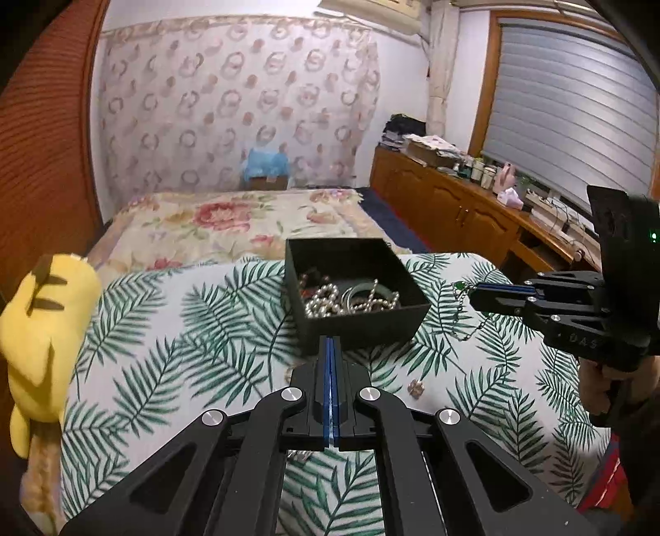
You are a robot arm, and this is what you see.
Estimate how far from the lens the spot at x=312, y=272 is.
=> 0.31 meters
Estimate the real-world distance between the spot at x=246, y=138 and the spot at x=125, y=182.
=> 1.08 meters
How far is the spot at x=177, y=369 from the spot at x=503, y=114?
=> 2.25 meters
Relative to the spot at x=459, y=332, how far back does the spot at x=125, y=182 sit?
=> 1.14 meters
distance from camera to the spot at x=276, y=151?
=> 1.85 meters
